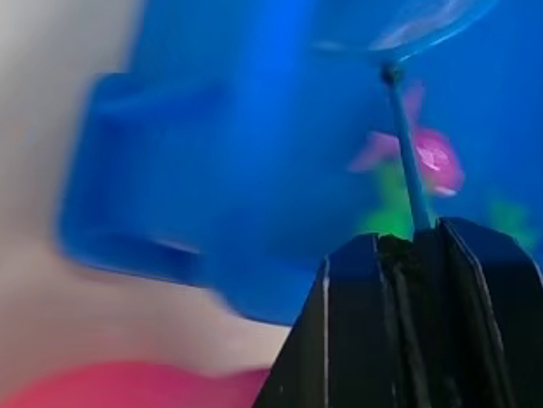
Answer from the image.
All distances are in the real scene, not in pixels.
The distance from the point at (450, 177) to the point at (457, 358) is 0.16 meters.
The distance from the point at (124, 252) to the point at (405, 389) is 0.11 meters.
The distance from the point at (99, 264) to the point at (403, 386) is 0.12 meters.
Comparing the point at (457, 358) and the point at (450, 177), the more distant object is the point at (450, 177).
